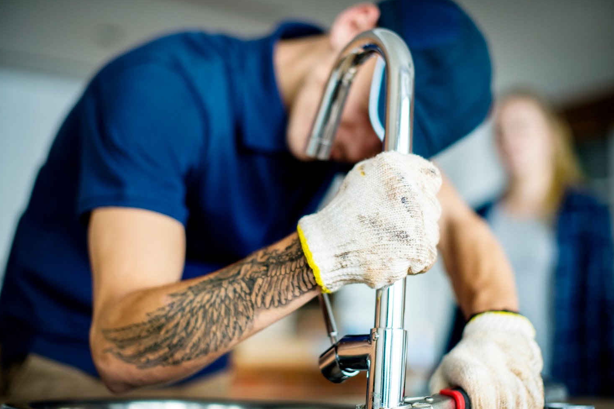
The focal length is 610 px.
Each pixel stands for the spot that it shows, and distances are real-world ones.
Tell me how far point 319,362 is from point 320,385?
3323 millimetres

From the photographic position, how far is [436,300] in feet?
18.2

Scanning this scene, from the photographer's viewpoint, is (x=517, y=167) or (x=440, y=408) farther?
(x=517, y=167)

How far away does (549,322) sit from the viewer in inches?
91.4

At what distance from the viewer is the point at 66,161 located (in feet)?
3.48

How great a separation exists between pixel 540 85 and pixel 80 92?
3584mm

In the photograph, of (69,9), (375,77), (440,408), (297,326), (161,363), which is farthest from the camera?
(297,326)

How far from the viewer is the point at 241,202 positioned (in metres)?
1.09

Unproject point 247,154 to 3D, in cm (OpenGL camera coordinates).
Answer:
(-11, 9, -108)

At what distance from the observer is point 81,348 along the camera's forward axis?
1.08 metres

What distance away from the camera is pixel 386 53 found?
2.04 ft

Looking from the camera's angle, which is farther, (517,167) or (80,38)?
(80,38)

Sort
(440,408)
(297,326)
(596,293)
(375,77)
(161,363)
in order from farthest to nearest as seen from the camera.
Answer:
(297,326) > (596,293) > (375,77) > (161,363) > (440,408)

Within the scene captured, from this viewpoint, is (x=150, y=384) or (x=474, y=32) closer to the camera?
(x=150, y=384)

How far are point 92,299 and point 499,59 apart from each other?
3940mm

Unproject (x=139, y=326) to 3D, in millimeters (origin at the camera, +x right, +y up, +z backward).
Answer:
(-189, -137, -688)

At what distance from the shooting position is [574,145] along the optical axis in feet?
16.2

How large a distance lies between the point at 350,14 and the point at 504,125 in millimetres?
1642

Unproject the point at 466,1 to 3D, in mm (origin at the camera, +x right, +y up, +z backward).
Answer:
(938, 1192, -3582)

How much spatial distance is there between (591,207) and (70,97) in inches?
152

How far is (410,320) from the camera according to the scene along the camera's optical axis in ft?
17.9

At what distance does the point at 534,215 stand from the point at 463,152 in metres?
3.16

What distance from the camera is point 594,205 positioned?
7.84ft
